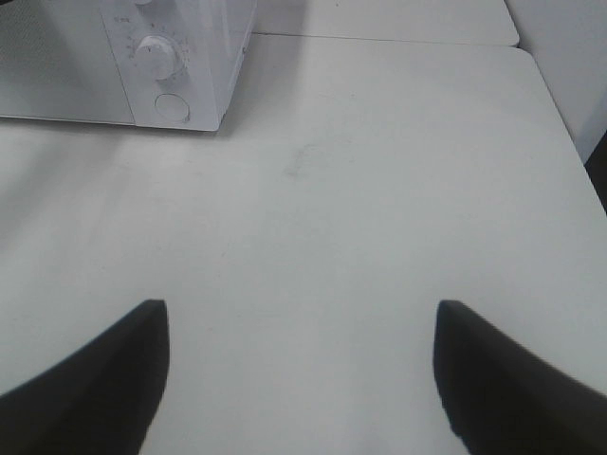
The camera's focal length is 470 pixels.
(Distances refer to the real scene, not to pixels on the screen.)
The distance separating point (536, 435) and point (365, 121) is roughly 51.2 cm.
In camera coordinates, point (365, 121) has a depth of 56.7 cm.
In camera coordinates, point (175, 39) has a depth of 44.2 cm.
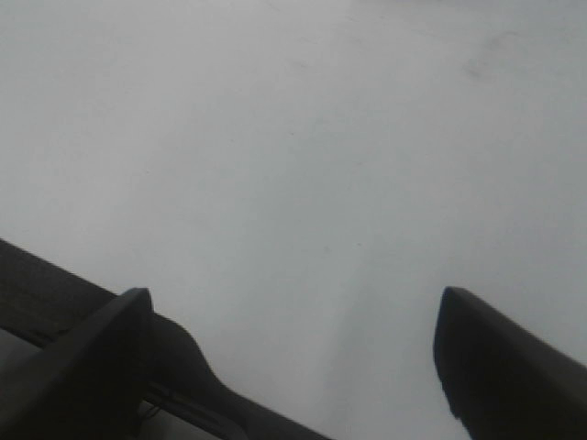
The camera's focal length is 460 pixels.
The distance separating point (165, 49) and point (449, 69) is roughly 23.6 cm.
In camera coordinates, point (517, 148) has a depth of 35.6 cm.
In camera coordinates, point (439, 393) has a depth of 31.2 cm.
